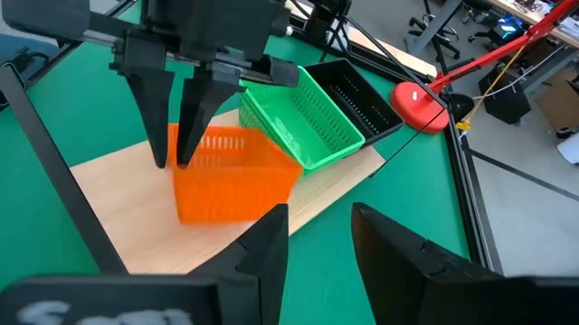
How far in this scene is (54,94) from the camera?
38.8 cm

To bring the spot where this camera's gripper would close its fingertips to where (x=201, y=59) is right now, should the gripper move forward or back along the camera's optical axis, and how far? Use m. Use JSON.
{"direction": "forward", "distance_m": 0.082}

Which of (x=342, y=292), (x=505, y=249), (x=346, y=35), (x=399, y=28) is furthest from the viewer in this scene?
(x=399, y=28)

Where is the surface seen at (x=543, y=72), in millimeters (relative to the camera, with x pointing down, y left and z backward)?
(-849, -2334, -2684)

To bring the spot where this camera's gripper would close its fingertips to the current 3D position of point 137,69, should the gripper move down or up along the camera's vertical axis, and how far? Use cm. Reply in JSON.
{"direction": "up", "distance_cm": 7.6}

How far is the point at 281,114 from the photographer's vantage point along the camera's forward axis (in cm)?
45.6

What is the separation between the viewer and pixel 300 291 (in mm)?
358

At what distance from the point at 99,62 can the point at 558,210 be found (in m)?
2.987

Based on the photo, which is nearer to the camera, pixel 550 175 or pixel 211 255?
pixel 211 255

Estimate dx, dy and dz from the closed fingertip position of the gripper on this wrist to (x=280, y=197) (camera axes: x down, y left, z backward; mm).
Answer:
(13, 20, -169)

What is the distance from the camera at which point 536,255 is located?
1854mm

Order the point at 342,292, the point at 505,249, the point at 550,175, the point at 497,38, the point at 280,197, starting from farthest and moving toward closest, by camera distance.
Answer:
1. the point at 497,38
2. the point at 550,175
3. the point at 505,249
4. the point at 342,292
5. the point at 280,197

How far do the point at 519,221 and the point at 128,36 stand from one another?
251.3 cm

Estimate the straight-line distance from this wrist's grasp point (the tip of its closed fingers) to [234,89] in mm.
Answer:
135

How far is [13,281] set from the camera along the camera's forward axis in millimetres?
269

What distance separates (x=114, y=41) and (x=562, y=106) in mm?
4016

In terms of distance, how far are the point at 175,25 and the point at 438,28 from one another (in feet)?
9.752

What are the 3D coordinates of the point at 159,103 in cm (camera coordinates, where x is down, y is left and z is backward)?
(-4.1, 8.8, -19.4)

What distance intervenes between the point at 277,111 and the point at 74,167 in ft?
0.887

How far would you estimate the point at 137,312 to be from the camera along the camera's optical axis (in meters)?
0.036

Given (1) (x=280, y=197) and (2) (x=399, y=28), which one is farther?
(2) (x=399, y=28)

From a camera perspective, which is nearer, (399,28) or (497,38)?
(399,28)

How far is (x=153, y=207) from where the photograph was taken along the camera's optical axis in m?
0.318

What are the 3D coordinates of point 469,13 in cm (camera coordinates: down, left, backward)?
(-197.8, -232.4, -378.5)

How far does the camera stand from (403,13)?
3339mm

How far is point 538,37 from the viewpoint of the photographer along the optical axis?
584 mm

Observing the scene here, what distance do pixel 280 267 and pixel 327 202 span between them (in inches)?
12.83
